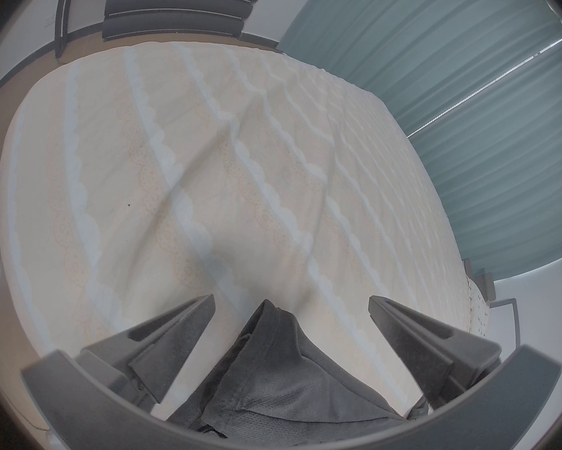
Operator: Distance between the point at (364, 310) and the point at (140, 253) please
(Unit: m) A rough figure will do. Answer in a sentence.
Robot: The segment joining the point at (364, 310) and the point at (140, 253) has a length of 0.23 metres.
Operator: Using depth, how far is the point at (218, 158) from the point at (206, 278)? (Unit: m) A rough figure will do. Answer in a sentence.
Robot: The Euclidean distance from the point at (218, 158) to the point at (206, 278) measures 0.10 metres.
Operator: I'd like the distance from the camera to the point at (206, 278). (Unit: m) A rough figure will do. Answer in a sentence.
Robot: The distance between the lens and the point at (206, 278) is 0.11 metres.
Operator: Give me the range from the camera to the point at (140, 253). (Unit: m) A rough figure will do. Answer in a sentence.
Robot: Seen from the camera, the point at (140, 253) lies at a depth of 0.09 metres.
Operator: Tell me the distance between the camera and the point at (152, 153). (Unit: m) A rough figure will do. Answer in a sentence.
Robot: The camera depth at the point at (152, 153) is 0.11 metres.
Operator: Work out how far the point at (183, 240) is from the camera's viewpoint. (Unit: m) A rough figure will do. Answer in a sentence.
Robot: Looking through the camera, the point at (183, 240) is about 0.11 metres away.
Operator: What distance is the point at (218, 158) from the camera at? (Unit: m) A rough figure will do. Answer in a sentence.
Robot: The range from the camera to the point at (218, 158) is 0.14 metres.
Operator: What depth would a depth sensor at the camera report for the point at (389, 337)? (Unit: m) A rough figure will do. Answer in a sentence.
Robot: From the viewpoint of this photo, the point at (389, 337) is 0.06 metres away.
